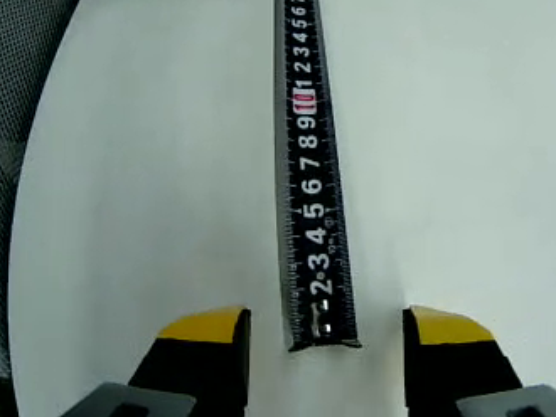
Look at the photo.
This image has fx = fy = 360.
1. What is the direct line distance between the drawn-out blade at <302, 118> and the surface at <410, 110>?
5.3 centimeters.
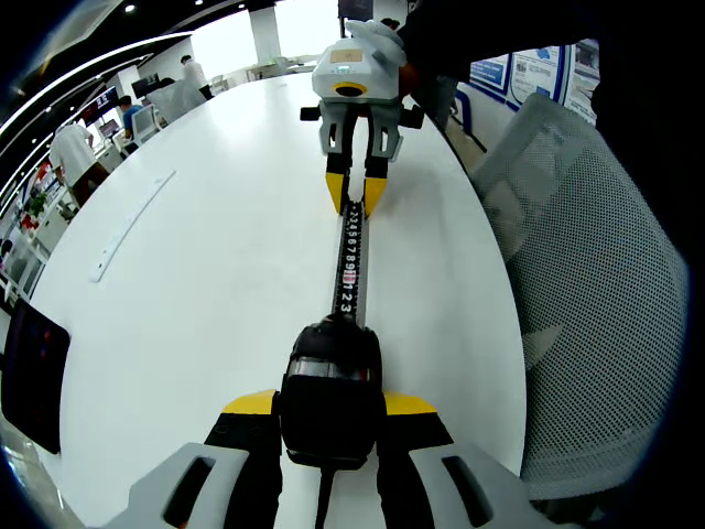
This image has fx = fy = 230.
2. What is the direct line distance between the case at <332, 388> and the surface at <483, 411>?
14.5 centimeters.
